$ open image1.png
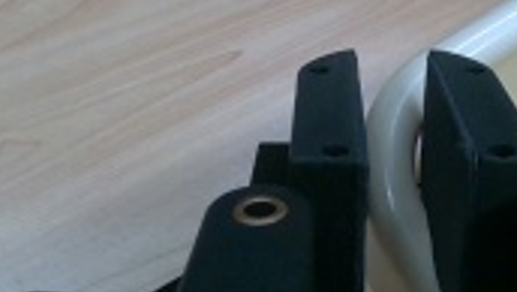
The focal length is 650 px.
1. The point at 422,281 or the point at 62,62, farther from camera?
the point at 62,62
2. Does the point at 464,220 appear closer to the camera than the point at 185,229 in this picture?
yes
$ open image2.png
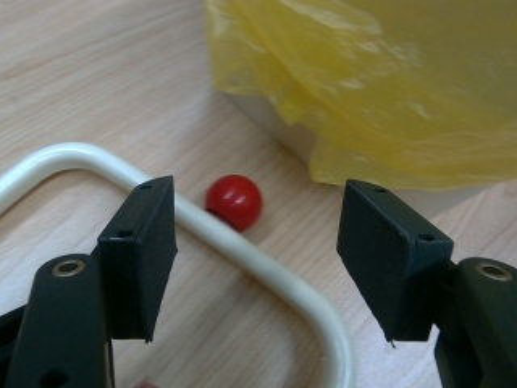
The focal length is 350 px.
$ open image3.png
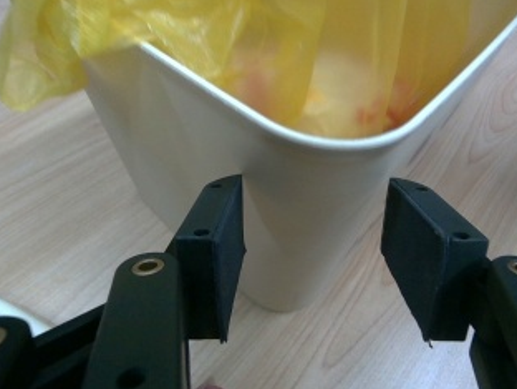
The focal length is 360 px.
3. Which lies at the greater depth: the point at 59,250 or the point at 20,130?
the point at 20,130
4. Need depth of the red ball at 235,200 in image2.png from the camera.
~14.2 cm
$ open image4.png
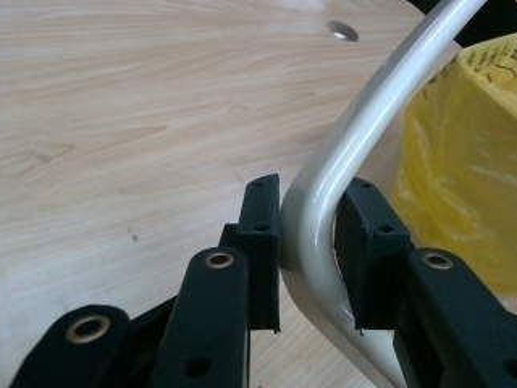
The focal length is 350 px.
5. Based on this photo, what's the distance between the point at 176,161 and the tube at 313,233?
~21.6 cm
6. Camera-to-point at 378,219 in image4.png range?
~7.9 cm
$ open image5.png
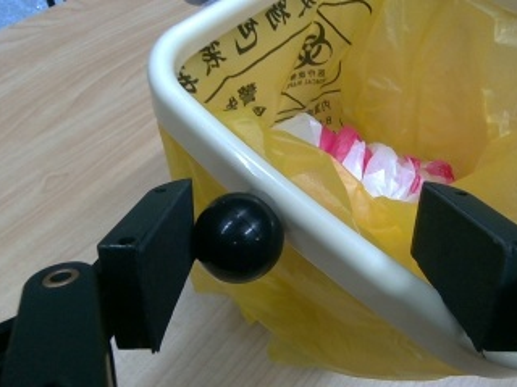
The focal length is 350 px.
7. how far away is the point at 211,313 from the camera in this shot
~22.2 cm
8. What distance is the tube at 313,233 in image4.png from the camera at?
~8.9 cm
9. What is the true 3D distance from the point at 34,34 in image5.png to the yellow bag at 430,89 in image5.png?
~36.4 cm
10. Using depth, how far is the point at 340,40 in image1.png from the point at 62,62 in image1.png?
~12.4 cm
